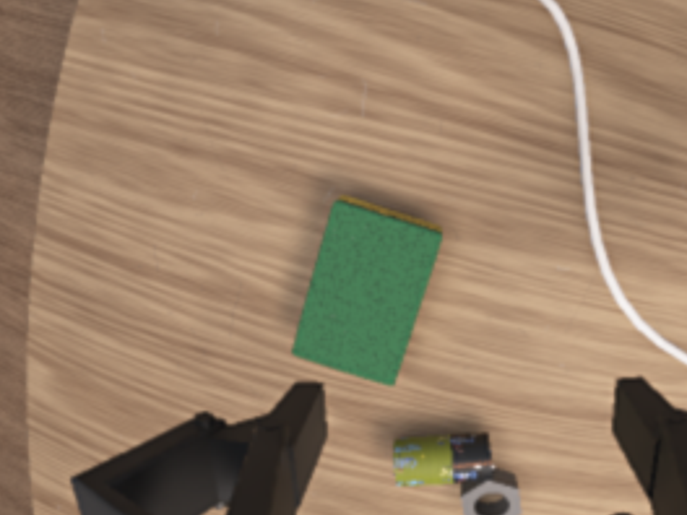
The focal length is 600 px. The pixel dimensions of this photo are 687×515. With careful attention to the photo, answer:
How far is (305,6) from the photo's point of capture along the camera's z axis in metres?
0.338

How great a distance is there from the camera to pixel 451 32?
329 mm

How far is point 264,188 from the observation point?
14.51 inches

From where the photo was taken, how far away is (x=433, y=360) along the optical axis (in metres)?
0.378

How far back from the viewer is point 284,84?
0.351 m

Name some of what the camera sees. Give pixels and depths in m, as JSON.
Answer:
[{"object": "sponge", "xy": [365, 290], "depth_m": 0.347}, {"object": "battery", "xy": [443, 459], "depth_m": 0.362}, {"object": "nut", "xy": [498, 505], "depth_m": 0.392}]
